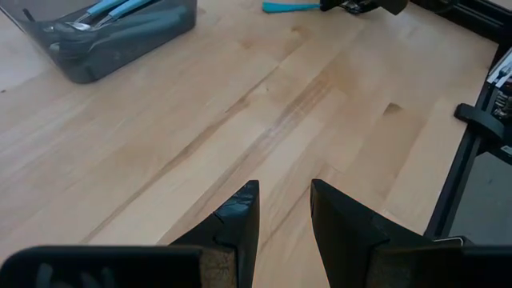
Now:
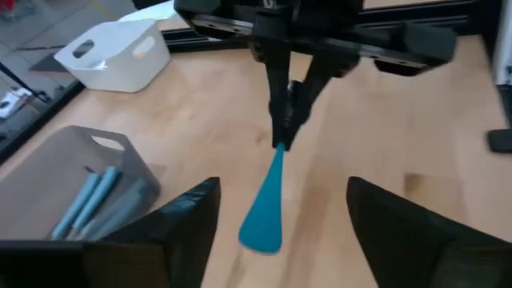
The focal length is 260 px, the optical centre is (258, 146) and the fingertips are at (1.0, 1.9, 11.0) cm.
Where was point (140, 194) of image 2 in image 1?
[179, 17]
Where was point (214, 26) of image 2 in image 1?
out of view
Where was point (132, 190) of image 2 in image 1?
[173, 10]
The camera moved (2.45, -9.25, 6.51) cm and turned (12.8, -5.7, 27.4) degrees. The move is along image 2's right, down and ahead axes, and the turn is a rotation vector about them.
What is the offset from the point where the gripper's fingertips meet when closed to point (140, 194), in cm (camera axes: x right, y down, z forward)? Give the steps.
In image 1: (179, 17)
Lens distortion: small
Corrected for the turn = (179, 17) rotated by (-12.8, 5.7, -27.4) degrees = (177, 123)
Parallax in y = 123 − 194 = -71 px
Pixels from centre = 123 − 146 = -23 px
Depth = (focal length × move down − pixels from centre × move ahead) / parallax = (260 × (-9.25) − (-23) × 6.51) / (-71) = (-2405 − (-149.73)) / (-71) = -2255.27 / (-71) = 31.8 cm
Right of the camera = (x − centre x) × depth / focal length = (140 − 258) × 31.8 / 260 = -14.4 cm
Down from the camera = (y − centre y) × depth / focal length = (194 − 146) × 31.8 / 260 = 5.9 cm
From the fingertips = (right, down, depth) − fingertips = (-14.4, 5.9, 31.8) − (1.0, 1.9, 11.0) = (-15.4, 4.0, 20.8) cm
If I closed now, would that point be between the fingertips? no
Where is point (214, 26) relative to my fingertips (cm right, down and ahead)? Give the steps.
In image 1: out of view, so can't triangulate
Estimated depth ≈ 19.4 cm
Right of the camera = (x − centre x) × depth / focal length = (214 − 258) × 19.4 / 260 = -3.3 cm
Down from the camera = (y − centre y) × depth / focal length = (26 − 146) × 19.4 / 260 = -9.0 cm
From the fingertips = (right, down, depth) − fingertips = (-3.3, -9.0, 19.4) − (1.0, 1.9, 11.0) = (-4.3, -10.9, 8.4) cm
If I closed now, would that point be between the fingertips? no
